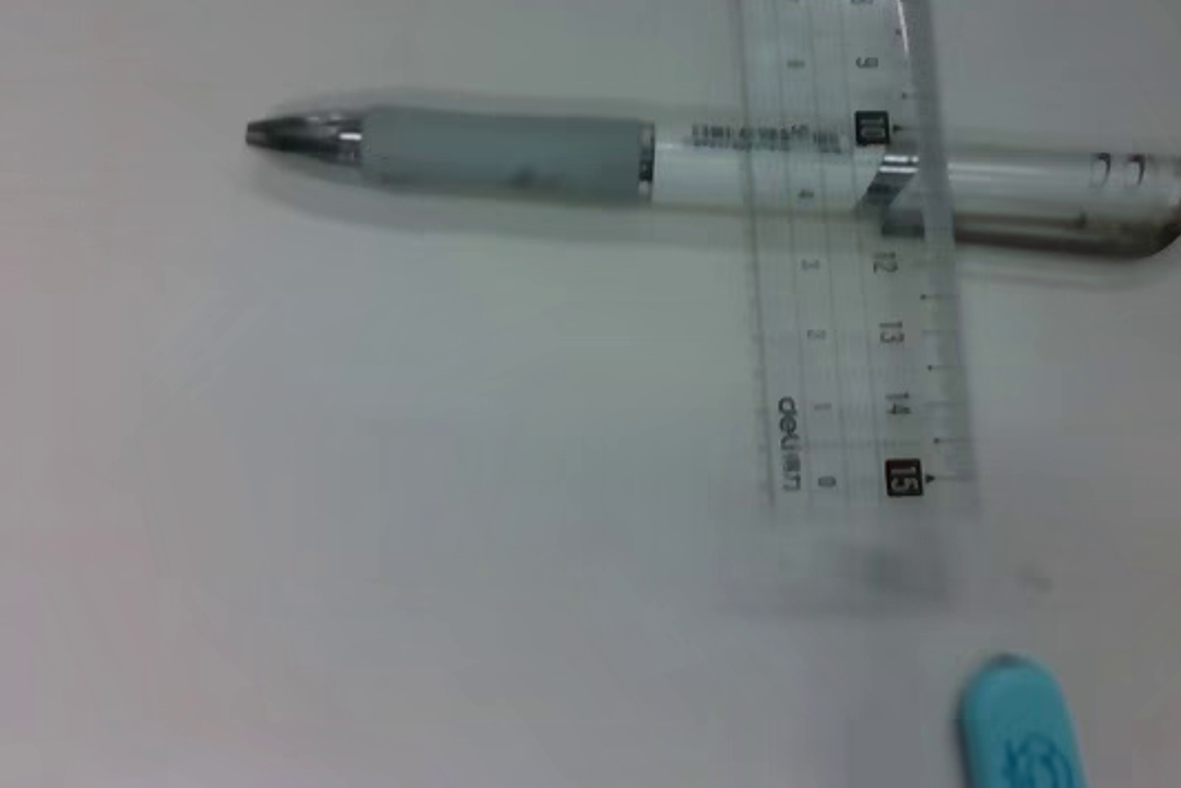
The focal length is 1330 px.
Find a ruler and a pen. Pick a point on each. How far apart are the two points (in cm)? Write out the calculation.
Ruler: at (856, 304), depth: about 18.3 cm
Pen: at (1064, 202), depth: about 19.5 cm
Gap across the image: about 3.4 cm
Depth gap = 19.5 - 18.3 = 1.2 cm
Total distance = sqrt(gap across the image^2 + depth gap^2) = sqrt(3.4^2 + 1.2^2) = 3.6 cm
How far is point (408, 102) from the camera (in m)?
0.192
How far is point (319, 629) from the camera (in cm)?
18.0
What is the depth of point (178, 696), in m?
0.177
